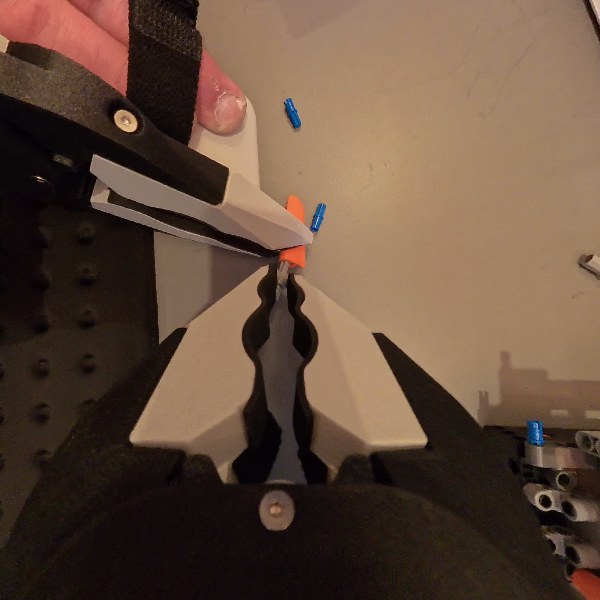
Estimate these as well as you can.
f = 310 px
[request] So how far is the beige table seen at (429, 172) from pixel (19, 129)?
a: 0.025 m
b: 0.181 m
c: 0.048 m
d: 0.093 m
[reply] b: 0.181 m
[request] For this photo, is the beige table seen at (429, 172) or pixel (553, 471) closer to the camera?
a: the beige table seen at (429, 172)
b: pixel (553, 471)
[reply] b: pixel (553, 471)
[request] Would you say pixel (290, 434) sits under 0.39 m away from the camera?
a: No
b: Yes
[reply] b: Yes
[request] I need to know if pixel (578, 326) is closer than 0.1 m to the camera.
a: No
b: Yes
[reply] a: No
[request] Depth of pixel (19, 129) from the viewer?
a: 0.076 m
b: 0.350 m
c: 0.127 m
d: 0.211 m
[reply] a: 0.076 m
